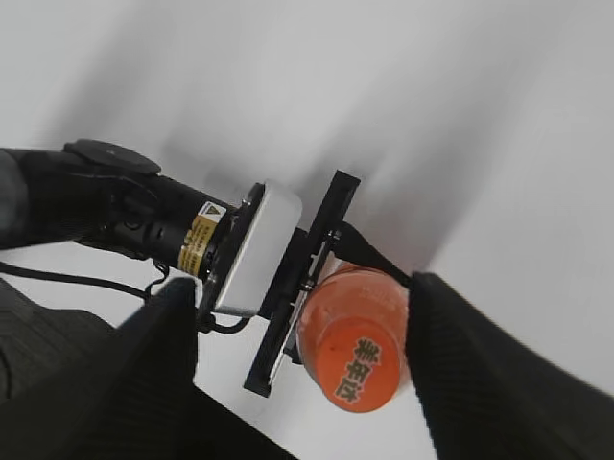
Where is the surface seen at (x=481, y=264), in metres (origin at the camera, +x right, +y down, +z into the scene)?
(0.139, 0.043, 0.382)

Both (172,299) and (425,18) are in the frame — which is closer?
(172,299)

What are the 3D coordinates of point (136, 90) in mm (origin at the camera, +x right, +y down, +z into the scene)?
(-161, -114, 442)

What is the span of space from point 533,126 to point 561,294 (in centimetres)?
13.4

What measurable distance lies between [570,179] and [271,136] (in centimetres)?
24.6

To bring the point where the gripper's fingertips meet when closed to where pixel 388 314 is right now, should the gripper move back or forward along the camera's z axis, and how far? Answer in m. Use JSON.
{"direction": "forward", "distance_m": 0.065}

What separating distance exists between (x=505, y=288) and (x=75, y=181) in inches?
12.54

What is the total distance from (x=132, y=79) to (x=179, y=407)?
15.82 inches

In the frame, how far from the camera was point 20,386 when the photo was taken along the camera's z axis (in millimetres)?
1273

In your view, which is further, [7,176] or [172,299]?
[7,176]

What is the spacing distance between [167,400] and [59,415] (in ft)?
0.111

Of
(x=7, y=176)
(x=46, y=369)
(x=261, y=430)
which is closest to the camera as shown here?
(x=7, y=176)

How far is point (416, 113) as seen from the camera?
0.397 metres

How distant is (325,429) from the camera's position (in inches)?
15.62

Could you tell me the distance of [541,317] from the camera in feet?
1.221

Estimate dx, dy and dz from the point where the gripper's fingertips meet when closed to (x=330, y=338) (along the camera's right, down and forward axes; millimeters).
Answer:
(8, 18, 40)

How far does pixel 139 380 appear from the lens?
8.2cm

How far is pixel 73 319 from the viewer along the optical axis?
1239 mm

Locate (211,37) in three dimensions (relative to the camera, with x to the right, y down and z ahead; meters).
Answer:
(-0.089, -0.159, 0.432)

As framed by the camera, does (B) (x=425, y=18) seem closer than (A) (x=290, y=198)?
No

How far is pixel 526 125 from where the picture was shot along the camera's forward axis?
0.382 m

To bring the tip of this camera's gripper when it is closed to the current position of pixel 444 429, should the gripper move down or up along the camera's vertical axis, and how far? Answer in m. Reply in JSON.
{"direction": "down", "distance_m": 0.019}

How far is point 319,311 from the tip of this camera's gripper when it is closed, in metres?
0.085

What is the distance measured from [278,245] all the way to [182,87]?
0.830 feet

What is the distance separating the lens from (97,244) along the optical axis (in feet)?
1.015

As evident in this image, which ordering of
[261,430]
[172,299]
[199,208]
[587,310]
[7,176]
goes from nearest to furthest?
1. [172,299]
2. [7,176]
3. [199,208]
4. [587,310]
5. [261,430]

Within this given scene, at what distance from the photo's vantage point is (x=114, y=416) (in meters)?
0.071
